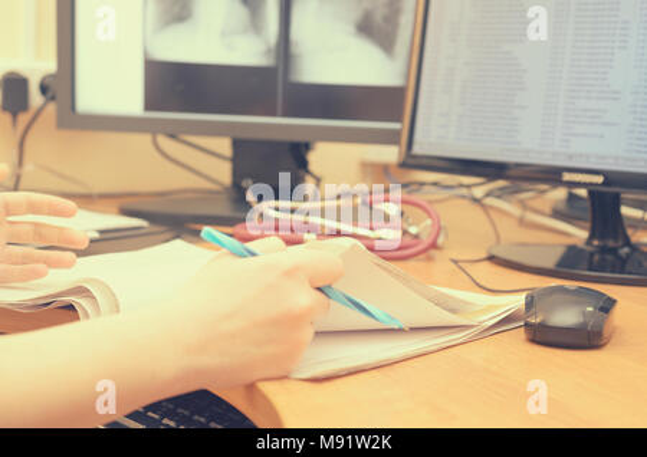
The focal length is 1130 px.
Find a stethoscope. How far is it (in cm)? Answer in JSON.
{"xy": [327, 229], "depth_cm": 108.2}
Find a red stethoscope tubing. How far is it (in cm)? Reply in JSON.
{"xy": [368, 243], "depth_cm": 106.2}
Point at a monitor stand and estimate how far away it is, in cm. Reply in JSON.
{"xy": [235, 196], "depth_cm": 133.5}
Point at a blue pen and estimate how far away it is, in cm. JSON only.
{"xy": [325, 291], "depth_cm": 75.9}
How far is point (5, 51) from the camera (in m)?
1.363
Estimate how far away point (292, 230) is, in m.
1.089
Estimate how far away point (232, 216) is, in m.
1.201
